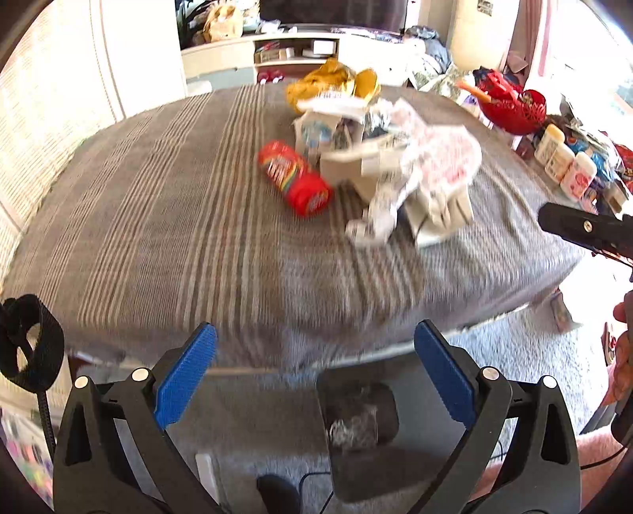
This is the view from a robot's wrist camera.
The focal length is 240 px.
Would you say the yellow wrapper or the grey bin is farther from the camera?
The grey bin.
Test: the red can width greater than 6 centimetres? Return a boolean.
False
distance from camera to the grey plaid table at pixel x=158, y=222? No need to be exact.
20 centimetres.
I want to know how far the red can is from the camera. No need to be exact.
20 centimetres.
